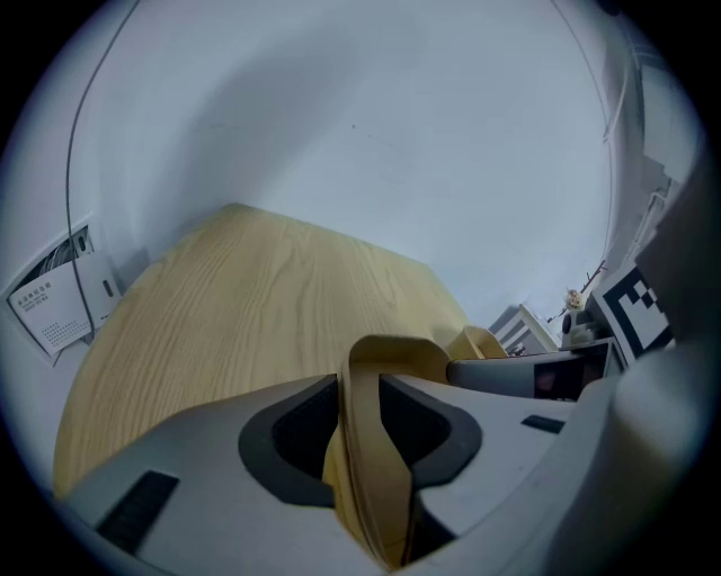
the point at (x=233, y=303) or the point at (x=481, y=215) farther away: the point at (x=481, y=215)
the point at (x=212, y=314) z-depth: 0.135 m
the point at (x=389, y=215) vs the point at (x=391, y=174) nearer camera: the point at (x=391, y=174)
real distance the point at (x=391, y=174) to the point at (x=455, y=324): 0.371 m
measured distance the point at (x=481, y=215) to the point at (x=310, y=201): 0.524 m
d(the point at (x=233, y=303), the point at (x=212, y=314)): 0.026 m
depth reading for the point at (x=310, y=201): 0.360 m
